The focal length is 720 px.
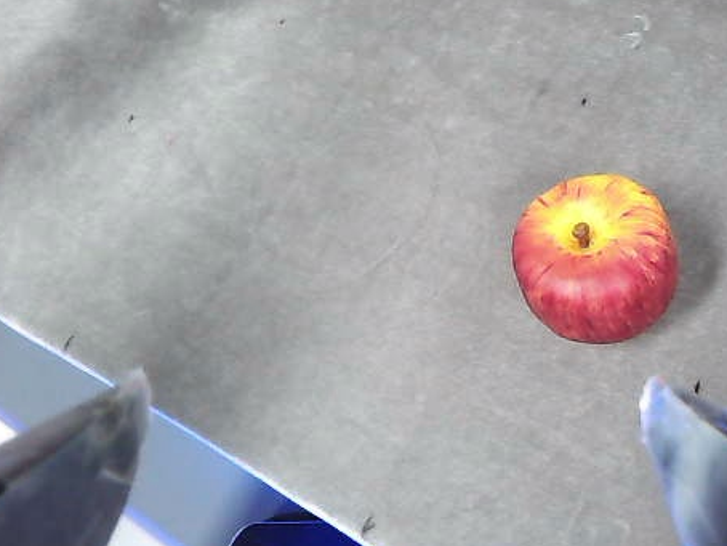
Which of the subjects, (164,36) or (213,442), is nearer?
(213,442)

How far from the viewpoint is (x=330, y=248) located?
412 millimetres

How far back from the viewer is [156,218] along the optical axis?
1.523 ft

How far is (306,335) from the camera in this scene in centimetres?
39.6

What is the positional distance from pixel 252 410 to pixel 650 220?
225 mm

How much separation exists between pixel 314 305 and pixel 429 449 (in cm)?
10.3

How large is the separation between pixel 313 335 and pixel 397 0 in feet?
0.752

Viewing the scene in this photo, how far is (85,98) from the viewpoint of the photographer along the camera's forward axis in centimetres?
53.0

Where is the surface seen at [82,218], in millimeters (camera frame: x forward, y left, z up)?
(485, 184, 36)

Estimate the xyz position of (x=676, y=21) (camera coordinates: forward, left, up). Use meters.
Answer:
(0.393, -0.174, 0.140)

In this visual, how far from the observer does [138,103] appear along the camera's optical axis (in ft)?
1.675

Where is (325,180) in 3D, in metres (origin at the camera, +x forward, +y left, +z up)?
(0.431, 0.022, 0.056)

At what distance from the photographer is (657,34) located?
15.50 inches

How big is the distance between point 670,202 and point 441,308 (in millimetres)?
127

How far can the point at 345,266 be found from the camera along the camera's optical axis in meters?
0.404

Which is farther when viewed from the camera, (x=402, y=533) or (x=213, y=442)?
(x=213, y=442)

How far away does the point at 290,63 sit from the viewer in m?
0.477

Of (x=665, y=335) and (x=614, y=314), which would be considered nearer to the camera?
(x=614, y=314)

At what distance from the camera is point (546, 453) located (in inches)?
13.04

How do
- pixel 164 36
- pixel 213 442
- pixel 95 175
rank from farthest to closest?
pixel 164 36 > pixel 95 175 > pixel 213 442

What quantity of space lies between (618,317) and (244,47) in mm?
328

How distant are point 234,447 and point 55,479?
292mm

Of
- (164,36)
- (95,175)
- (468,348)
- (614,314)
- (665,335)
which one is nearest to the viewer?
(614,314)
